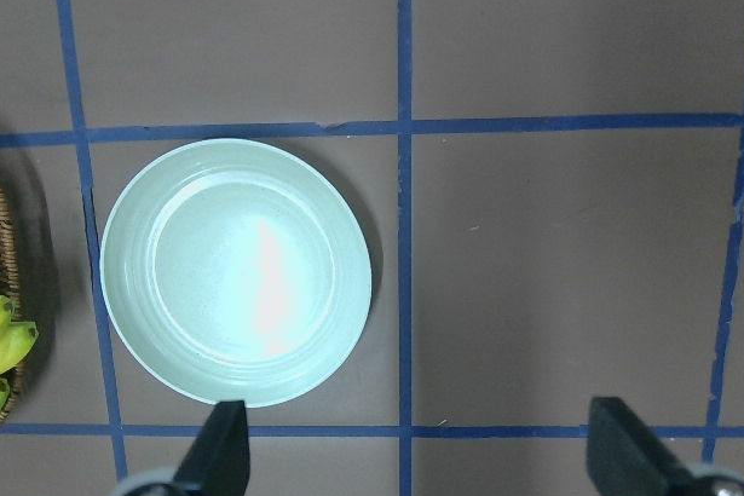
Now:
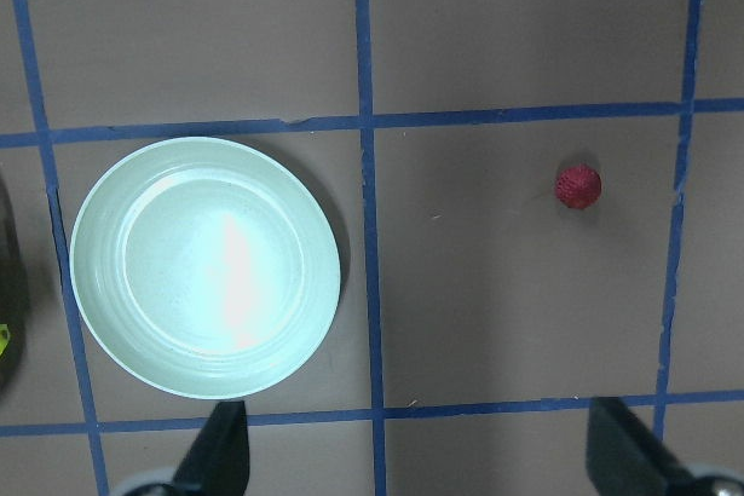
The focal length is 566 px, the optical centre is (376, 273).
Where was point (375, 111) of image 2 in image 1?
[414, 117]
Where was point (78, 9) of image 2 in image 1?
[119, 8]
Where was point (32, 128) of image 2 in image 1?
[69, 127]
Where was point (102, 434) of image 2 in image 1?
[125, 437]
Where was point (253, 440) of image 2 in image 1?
[275, 452]
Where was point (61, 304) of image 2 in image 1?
[90, 304]
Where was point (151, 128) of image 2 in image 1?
[186, 129]
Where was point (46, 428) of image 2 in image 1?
[71, 428]
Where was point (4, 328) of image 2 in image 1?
[32, 326]
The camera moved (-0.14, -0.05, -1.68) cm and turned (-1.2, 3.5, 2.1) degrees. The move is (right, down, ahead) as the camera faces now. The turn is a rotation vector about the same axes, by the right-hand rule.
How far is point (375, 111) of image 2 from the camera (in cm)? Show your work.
In image 1: (414, 117)
Lens distortion: small
Without the rotation = (414, 117) rotated by (1.2, -3.5, -2.1) degrees = (374, 104)
Shift in y = 104 − 111 = -7 px, too small to triangulate
Depth by eye ≈ 41.9 cm
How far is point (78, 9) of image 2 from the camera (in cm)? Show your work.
In image 1: (119, 8)
Lens distortion: small
Without the rotation = (119, 8) rotated by (1.2, -3.5, -2.1) degrees = (63, -4)
Shift in x = 63 − 78 = -15 px
Pixels from centre = 63 − 376 = -313 px
Depth = (focal length × move right − pixels from centre × move ahead) / shift = (566 × (-0.14) − (-313) × (-1.68)) / (-15) = (-79.24 − 525.84) / (-15) = -605.08 / (-15) = 40.3 cm
